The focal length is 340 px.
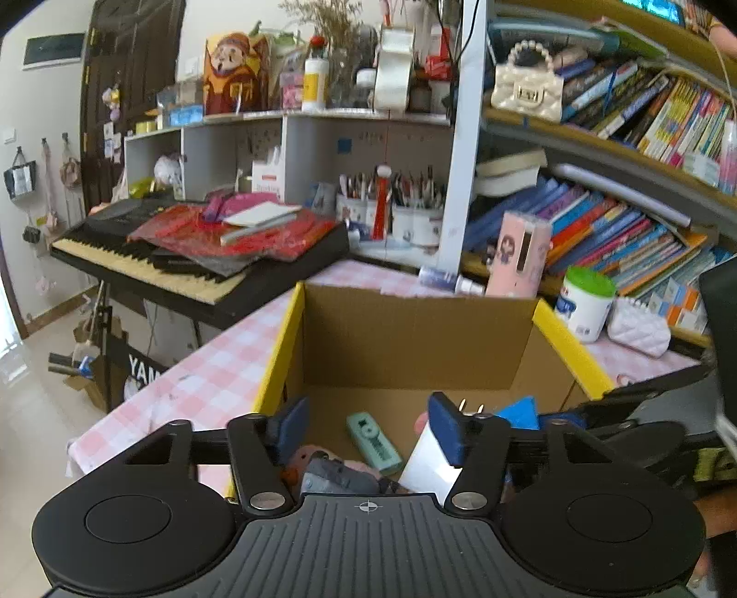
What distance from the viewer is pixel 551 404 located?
0.278 meters

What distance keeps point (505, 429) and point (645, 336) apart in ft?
1.805

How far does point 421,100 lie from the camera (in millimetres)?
587

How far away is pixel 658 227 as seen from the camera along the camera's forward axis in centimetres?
48.2

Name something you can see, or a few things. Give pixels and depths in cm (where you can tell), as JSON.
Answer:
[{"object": "grey-and-purple plastic toy", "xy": [339, 476]}, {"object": "mint-green flat case", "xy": [373, 444], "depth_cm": 28.4}]

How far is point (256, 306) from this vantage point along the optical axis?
1.640ft

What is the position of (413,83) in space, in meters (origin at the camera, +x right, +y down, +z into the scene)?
(0.086, -0.468, 0.571)

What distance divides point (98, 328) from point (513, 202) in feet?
4.557

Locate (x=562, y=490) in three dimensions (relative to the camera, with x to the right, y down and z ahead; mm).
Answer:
(40, 36, 57)

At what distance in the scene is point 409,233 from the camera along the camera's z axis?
803 mm

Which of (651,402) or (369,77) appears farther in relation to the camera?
(369,77)

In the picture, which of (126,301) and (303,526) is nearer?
(303,526)

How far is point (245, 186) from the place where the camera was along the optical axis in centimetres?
91.0

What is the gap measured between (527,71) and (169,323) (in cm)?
132.7

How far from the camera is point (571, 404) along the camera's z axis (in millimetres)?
245

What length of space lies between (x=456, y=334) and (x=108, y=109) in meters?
2.066

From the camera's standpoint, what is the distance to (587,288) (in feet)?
1.469

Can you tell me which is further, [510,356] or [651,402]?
[510,356]
